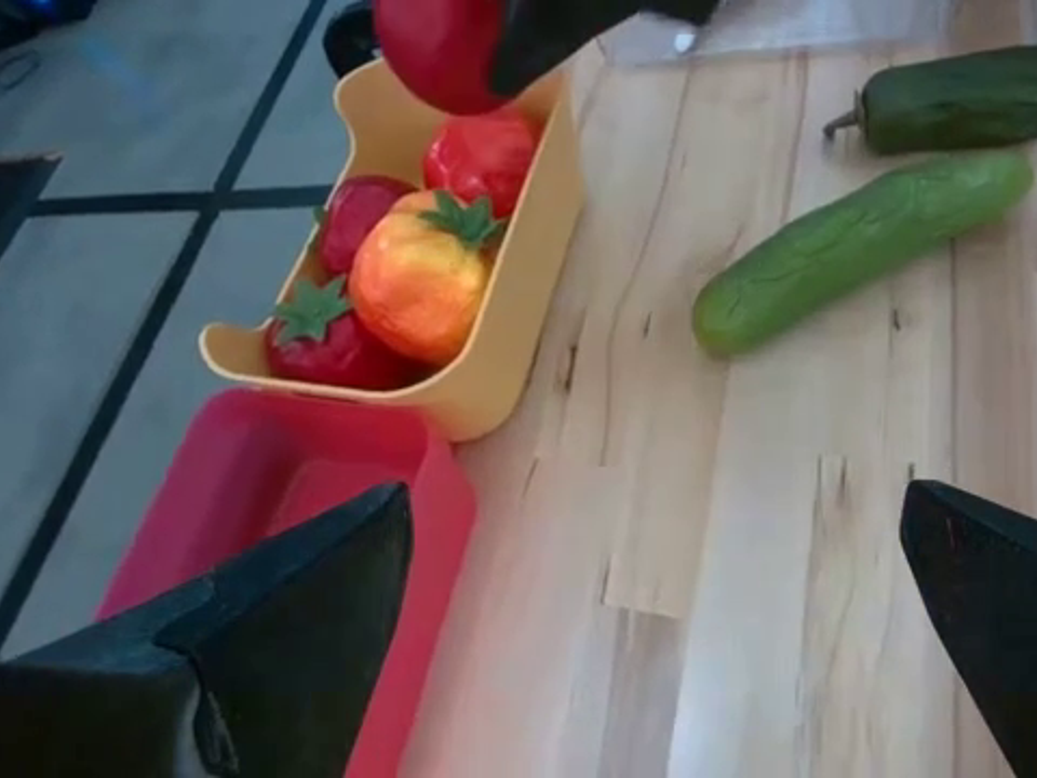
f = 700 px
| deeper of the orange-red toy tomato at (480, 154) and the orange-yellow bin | the orange-red toy tomato |
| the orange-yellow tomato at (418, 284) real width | 5.7 centimeters |
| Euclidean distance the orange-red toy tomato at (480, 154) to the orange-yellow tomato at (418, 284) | 9.9 centimeters |
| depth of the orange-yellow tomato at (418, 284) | 29.5 centimeters |
